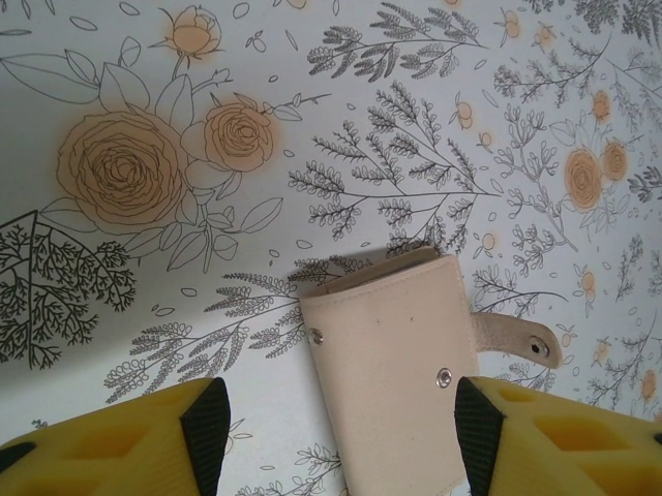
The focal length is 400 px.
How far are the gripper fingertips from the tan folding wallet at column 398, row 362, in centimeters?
About 7.6 centimeters

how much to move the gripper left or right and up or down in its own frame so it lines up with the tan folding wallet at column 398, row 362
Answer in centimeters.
2.4 centimeters right, then 4.2 centimeters down

